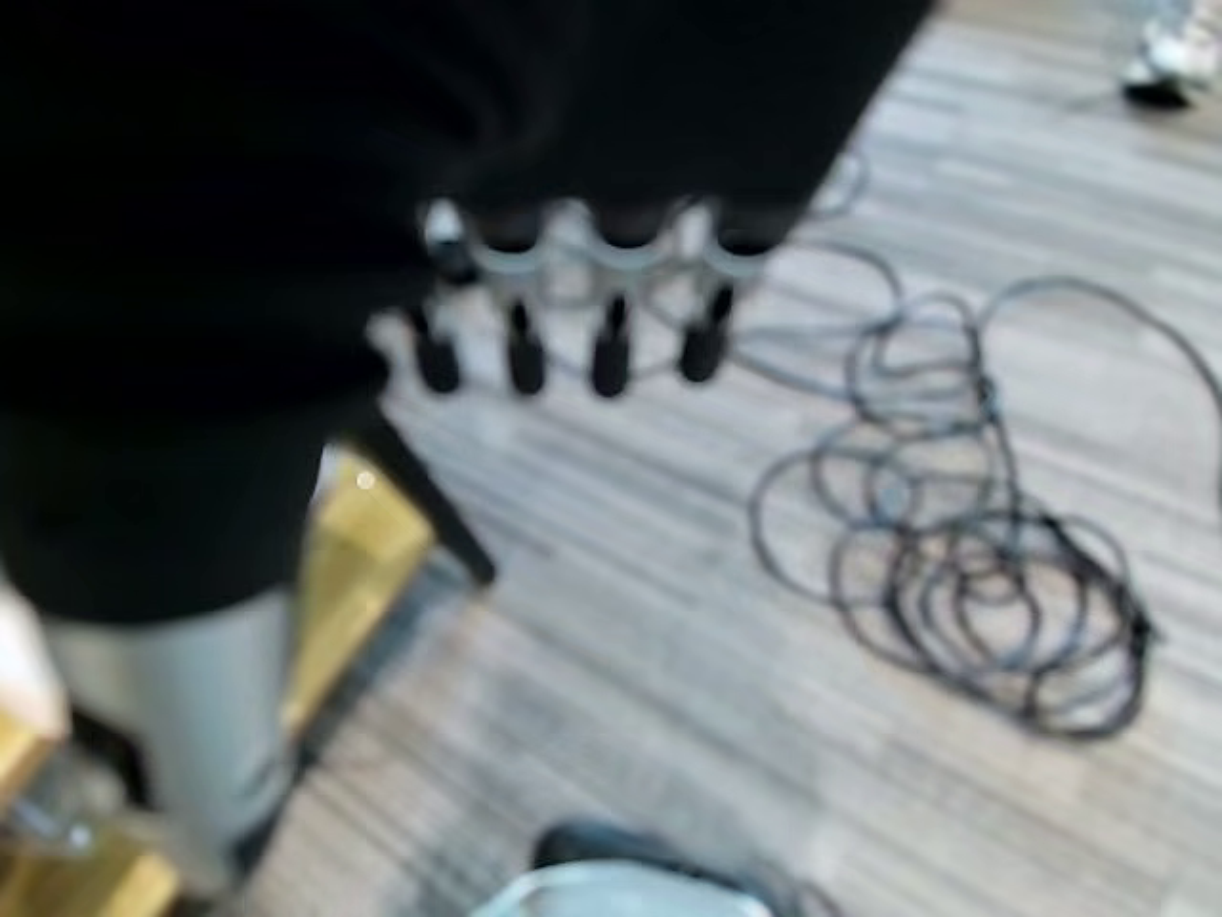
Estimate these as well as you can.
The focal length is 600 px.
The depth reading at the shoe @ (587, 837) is 20 inches.
